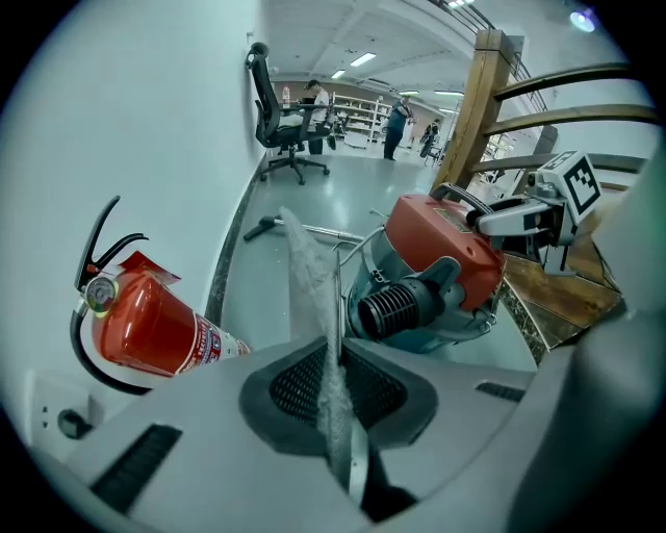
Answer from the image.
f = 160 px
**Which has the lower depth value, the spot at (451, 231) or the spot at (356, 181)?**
The spot at (451, 231)

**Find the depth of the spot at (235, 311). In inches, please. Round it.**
19 inches

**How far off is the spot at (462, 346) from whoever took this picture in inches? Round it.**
18 inches

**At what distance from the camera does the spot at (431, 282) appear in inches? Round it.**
6 inches

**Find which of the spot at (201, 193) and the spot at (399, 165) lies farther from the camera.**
The spot at (399, 165)

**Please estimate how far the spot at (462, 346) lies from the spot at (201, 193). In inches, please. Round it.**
44 inches

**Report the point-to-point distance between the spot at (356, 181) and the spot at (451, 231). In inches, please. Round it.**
59 inches

